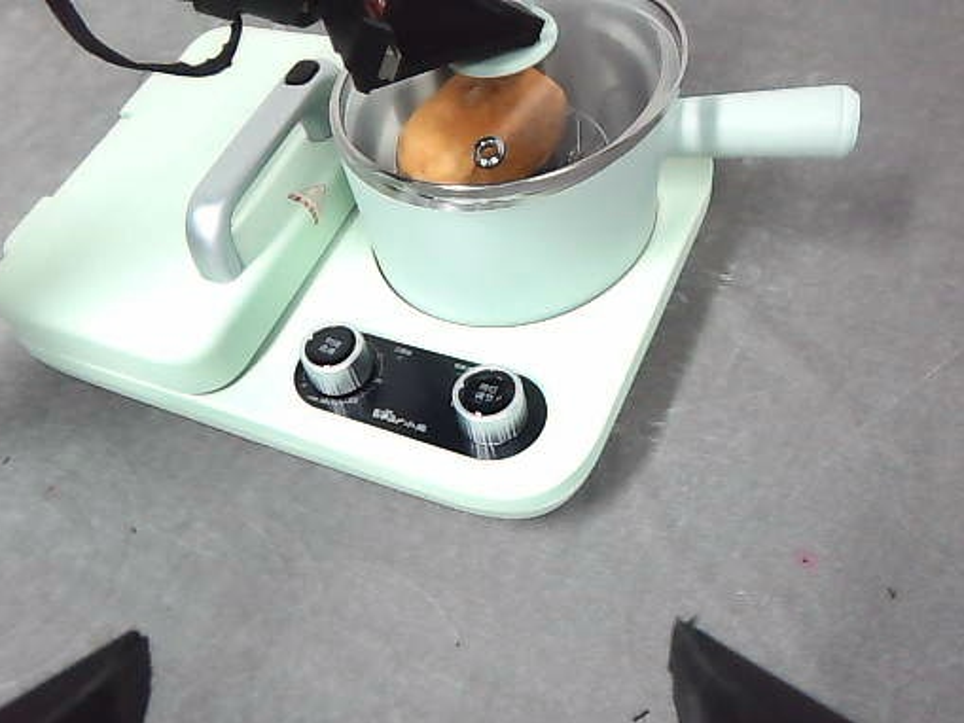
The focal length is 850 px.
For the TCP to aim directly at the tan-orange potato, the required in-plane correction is 3.3cm to the right and 6.9cm up.
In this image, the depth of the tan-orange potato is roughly 38.7cm.
